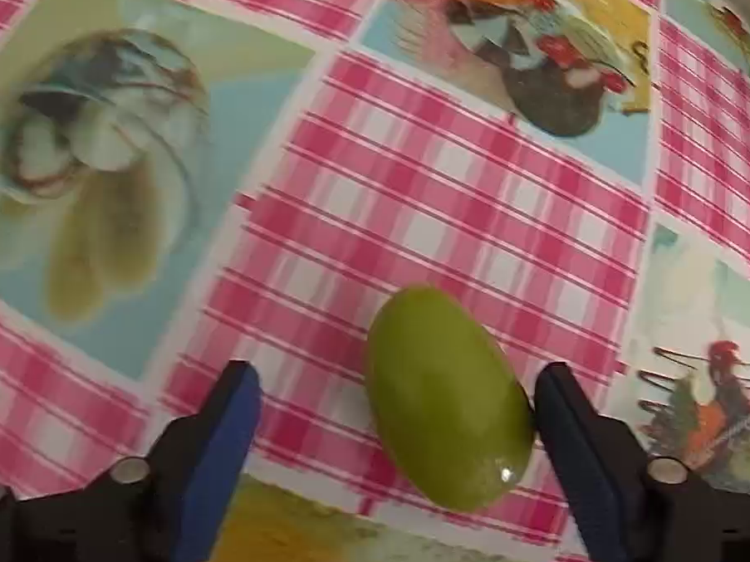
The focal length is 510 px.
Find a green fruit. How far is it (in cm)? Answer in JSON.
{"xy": [448, 402], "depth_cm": 10.5}
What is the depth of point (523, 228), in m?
0.159
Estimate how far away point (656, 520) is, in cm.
6.4
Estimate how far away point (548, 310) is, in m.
0.152
